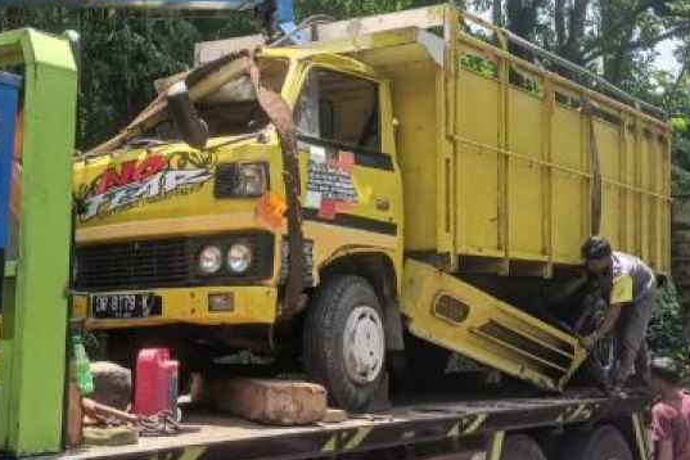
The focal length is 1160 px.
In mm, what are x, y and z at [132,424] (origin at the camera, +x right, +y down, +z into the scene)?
(-899, 823, 4978)

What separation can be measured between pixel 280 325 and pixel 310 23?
2.16 meters

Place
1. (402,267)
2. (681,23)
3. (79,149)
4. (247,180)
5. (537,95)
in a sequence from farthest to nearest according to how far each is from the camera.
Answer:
(681,23)
(79,149)
(537,95)
(402,267)
(247,180)

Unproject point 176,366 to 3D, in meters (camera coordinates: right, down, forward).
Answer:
(-0.76, 0.62, 5.32)

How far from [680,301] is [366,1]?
21.9 feet

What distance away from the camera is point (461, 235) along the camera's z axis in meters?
7.47

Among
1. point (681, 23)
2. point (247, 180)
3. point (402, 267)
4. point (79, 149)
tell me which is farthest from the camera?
point (681, 23)

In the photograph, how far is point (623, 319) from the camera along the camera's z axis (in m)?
8.80

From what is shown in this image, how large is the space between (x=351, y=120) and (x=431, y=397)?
7.16ft

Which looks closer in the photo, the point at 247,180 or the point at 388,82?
the point at 247,180

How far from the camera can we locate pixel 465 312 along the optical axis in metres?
7.70

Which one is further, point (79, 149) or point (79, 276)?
point (79, 149)

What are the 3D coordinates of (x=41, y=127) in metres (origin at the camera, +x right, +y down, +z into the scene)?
(-1.05, -0.36, 4.03)

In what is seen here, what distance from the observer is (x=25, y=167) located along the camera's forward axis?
4.02 meters

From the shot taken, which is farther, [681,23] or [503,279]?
[681,23]

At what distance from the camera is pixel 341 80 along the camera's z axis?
23.1 ft

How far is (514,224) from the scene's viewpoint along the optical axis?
8.17 m

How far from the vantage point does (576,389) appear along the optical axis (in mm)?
9019

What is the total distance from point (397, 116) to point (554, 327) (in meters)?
2.38

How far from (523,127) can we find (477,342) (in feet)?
5.29

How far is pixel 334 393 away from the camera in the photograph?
6.29m

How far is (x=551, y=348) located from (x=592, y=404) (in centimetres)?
76

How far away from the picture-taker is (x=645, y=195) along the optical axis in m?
10.5
